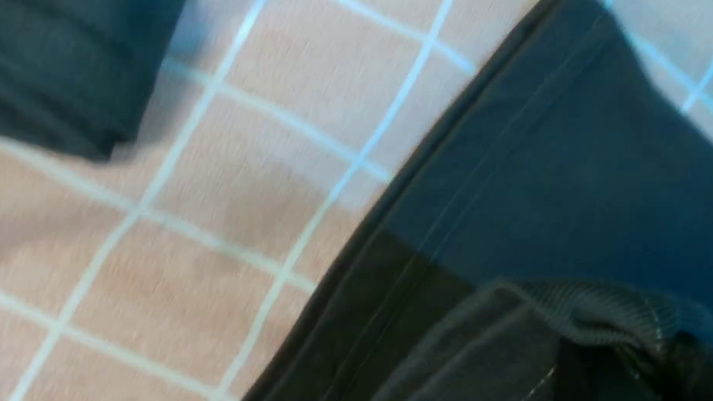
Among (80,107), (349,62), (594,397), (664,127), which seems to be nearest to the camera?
(594,397)

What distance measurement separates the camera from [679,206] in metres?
0.242

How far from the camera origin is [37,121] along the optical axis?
16.6 cm

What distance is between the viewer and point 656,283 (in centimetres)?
24.4

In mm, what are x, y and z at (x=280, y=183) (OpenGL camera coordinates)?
(-21, 5, -195)

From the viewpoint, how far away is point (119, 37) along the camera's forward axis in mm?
165

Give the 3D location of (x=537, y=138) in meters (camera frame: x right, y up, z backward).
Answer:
(0.058, 0.020, -0.221)

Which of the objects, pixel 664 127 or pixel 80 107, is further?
pixel 664 127

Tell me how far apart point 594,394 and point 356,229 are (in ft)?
0.389

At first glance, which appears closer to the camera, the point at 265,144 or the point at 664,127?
the point at 265,144

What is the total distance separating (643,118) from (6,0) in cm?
19.0

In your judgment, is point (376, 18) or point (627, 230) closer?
point (376, 18)

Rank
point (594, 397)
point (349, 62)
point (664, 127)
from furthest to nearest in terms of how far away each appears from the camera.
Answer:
1. point (664, 127)
2. point (349, 62)
3. point (594, 397)

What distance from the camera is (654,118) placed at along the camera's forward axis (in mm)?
233

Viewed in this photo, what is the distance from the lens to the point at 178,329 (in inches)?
7.64

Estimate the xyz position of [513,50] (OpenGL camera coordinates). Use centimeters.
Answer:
(4.8, 4.6, -21.4)

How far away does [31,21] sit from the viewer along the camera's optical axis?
0.530 feet

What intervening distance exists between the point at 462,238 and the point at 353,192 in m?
0.039

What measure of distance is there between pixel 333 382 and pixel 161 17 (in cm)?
11.5

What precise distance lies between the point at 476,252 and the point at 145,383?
106 millimetres

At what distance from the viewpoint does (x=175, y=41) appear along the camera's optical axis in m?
0.180

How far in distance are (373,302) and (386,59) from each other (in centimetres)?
7.2

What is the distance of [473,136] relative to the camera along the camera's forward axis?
0.702ft
